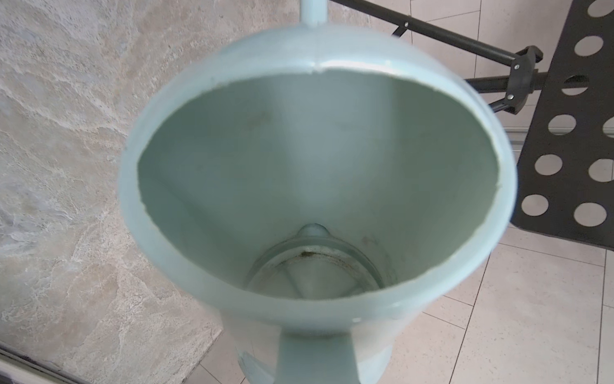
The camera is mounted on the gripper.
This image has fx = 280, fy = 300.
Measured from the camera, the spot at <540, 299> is 35.5 centimeters away.
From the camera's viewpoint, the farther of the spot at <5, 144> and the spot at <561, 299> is the spot at <561, 299>.
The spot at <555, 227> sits 27.2 centimeters from the camera.
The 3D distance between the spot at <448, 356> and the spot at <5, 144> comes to 49.4 centimeters.
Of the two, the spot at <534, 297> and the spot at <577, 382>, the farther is the spot at <534, 297>.
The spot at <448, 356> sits 33.8 centimeters from the camera.
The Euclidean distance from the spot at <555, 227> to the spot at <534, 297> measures 14.7 centimeters.
